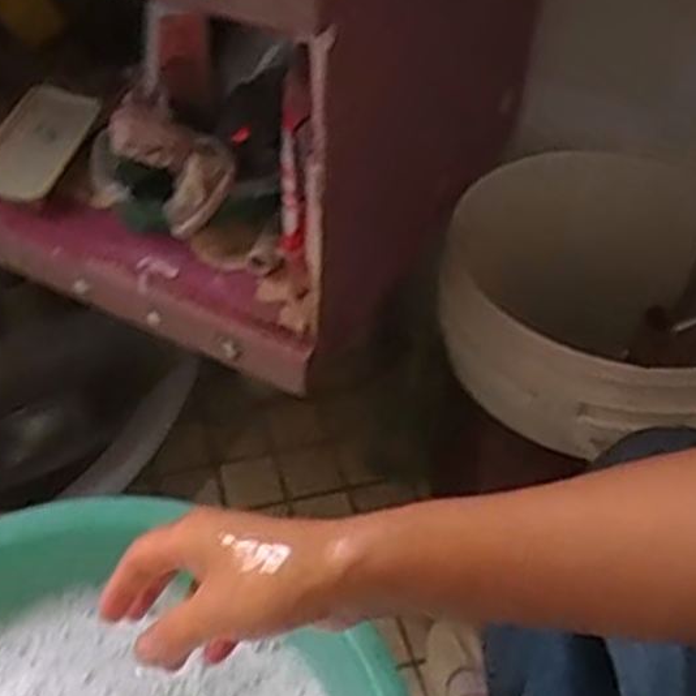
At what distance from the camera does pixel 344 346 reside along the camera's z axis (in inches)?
46.24

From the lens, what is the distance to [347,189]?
1.001 meters

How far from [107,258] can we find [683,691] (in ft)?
1.589

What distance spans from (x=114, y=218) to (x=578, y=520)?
0.488 meters

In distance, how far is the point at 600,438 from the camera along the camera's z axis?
2.543 feet

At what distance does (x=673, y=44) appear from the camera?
883mm

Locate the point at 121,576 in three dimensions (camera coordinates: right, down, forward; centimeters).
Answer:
(-11.1, 11.2, 46.3)

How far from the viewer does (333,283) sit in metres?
1.095

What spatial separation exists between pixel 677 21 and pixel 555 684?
2.006ft

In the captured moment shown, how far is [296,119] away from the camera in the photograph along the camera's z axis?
22.63 inches

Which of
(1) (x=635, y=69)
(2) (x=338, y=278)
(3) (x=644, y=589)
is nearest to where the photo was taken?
(3) (x=644, y=589)

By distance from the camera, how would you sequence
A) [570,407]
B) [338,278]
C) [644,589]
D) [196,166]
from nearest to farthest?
[644,589], [196,166], [570,407], [338,278]

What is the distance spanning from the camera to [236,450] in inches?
45.39

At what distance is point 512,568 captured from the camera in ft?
1.283

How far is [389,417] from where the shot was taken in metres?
1.199

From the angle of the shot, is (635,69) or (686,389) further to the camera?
(635,69)

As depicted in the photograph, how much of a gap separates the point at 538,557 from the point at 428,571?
45 millimetres

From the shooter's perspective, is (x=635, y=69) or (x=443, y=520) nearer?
(x=443, y=520)

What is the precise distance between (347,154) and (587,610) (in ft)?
2.159

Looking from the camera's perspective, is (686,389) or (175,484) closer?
(686,389)

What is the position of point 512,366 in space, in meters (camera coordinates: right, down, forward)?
(0.134, 0.014, 0.777)

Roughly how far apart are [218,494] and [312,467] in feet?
0.363

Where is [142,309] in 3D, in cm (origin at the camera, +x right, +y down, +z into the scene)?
(-16.1, -3.0, 72.1)
